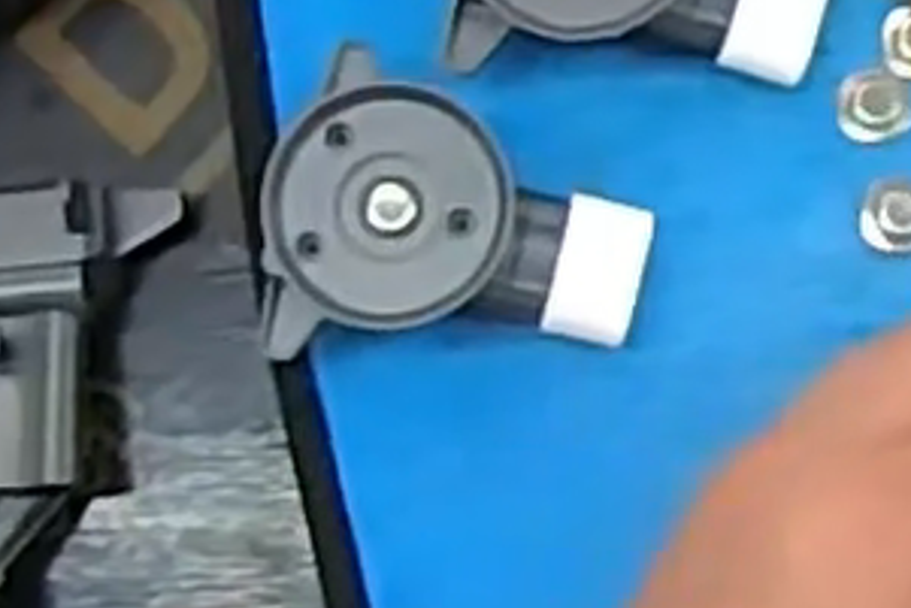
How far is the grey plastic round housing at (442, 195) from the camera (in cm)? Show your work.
Endpoints: (257, 215), (651, 215)
Real size ≈ 7.0 cm
Size in the image = 651 − 257 = 394 px
Focal length ≈ 1910 px
Distance from the camera = focal length × real size / size in the image = 1910 × 7.0 / 394 = 33.9 cm
